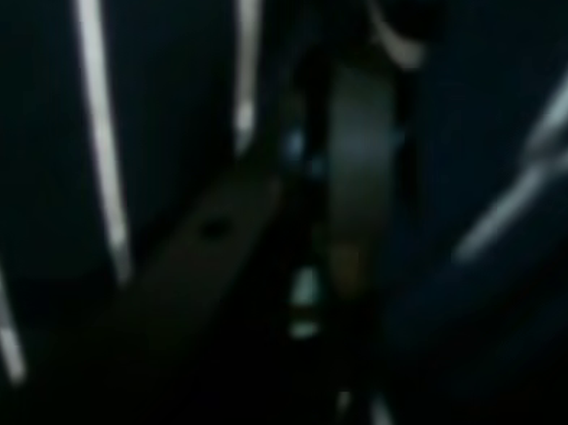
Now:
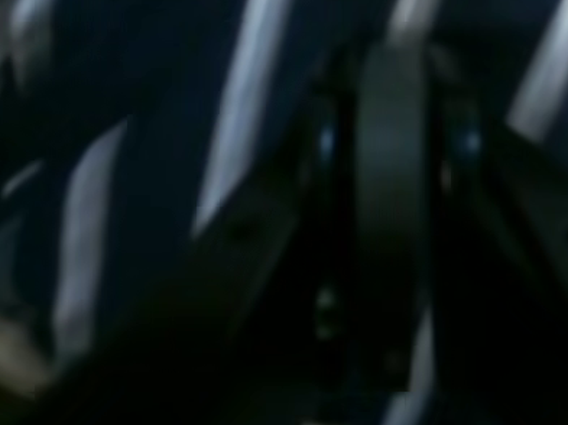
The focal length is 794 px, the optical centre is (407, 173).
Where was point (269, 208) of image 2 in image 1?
on the gripper
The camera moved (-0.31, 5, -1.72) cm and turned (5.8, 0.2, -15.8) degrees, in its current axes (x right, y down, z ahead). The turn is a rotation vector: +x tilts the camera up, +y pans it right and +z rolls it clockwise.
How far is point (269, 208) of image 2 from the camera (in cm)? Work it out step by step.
Same point in image 1: it moves with the camera, so can't triangulate
Depth by eye ≈ 8.6 cm
